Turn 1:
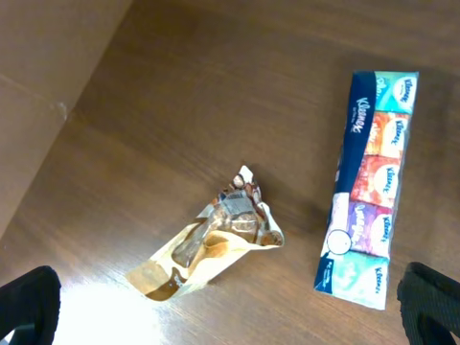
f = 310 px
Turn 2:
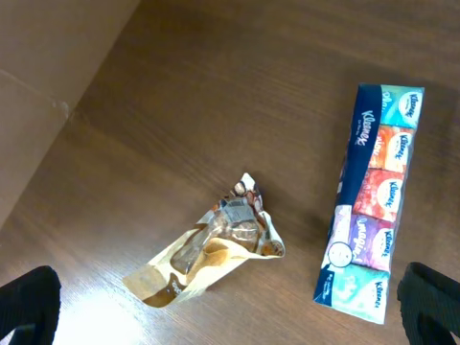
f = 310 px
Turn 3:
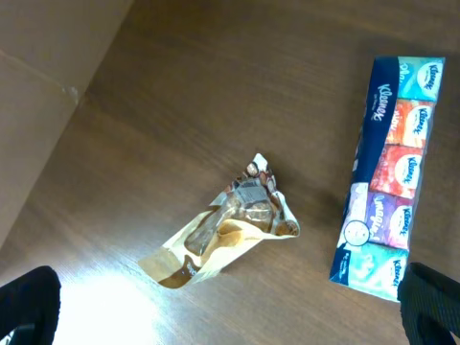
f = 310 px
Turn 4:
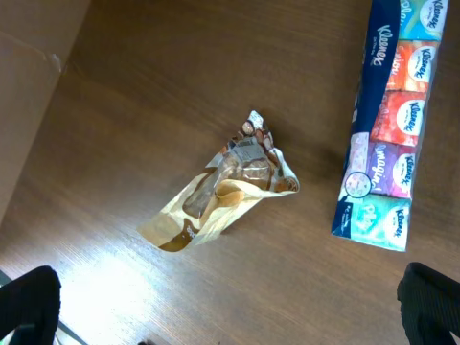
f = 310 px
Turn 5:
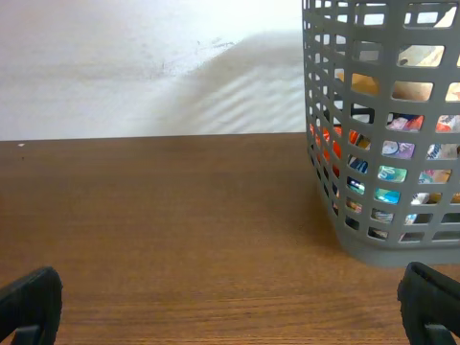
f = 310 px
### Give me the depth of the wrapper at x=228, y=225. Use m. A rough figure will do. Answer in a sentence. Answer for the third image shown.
Relative to the camera, the wrapper at x=228, y=225 sits at a depth of 0.39 m.

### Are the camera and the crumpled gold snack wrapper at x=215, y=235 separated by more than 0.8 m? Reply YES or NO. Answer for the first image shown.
NO

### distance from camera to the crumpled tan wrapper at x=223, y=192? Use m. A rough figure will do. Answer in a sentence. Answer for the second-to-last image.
The depth of the crumpled tan wrapper at x=223, y=192 is 0.39 m.

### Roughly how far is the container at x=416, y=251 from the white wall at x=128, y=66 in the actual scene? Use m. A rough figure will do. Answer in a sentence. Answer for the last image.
distance from the container at x=416, y=251 to the white wall at x=128, y=66 is roughly 0.54 m

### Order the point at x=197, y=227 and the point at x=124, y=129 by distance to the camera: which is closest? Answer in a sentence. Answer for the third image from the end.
For the point at x=197, y=227 versus the point at x=124, y=129, closer to the camera is the point at x=197, y=227.

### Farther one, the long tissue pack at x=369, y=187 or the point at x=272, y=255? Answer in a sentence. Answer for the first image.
Comparing how far the long tissue pack at x=369, y=187 and the point at x=272, y=255 are from the camera, the farther is the point at x=272, y=255.

